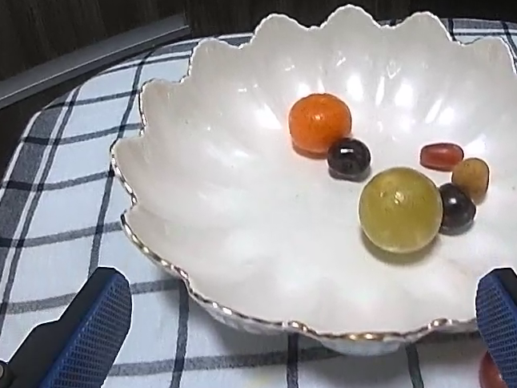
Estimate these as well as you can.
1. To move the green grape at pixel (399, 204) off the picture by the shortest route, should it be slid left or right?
right
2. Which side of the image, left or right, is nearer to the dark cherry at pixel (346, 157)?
right
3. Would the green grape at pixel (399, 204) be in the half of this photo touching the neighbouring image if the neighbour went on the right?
yes
